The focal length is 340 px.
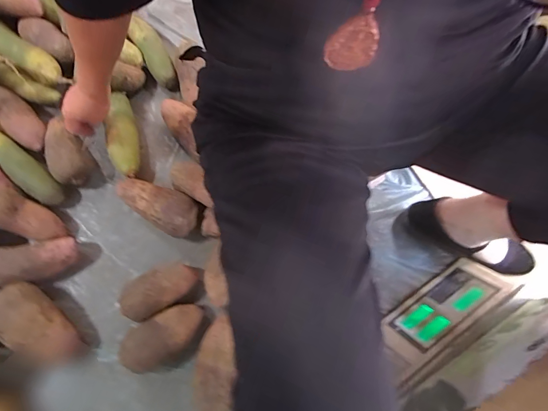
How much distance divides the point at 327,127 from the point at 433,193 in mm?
486

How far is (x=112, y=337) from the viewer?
589mm

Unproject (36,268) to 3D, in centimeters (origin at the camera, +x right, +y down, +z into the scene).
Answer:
(-40.9, 10.8, 54.8)

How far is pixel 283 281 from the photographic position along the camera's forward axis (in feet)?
0.915

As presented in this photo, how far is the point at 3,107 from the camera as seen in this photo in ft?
2.017

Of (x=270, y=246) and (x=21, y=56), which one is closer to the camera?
(x=270, y=246)

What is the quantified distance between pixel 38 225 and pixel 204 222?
0.297 m

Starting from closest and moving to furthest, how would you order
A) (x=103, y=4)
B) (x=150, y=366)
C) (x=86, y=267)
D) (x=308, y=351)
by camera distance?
(x=308, y=351) < (x=103, y=4) < (x=150, y=366) < (x=86, y=267)

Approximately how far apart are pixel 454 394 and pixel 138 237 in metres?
0.542

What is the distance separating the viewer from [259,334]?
26.6 centimetres

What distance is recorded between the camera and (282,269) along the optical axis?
28.2cm

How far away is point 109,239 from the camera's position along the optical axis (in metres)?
0.633

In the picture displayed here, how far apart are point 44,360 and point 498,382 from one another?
24.82 inches

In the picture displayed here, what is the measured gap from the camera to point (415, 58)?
28.4 centimetres

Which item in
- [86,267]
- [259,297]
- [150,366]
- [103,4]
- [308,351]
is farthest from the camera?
[86,267]

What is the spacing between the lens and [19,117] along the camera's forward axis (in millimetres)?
627

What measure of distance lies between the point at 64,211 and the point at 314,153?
54.9cm

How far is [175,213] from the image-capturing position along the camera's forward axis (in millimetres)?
580

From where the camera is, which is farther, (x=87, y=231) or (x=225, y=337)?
(x=87, y=231)

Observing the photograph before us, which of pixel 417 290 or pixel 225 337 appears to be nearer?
pixel 225 337

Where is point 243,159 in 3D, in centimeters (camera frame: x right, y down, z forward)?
(-3.1, -4.4, 32.3)

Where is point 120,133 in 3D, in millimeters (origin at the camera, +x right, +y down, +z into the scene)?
(-302, -141, 641)

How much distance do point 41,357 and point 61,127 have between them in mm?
416
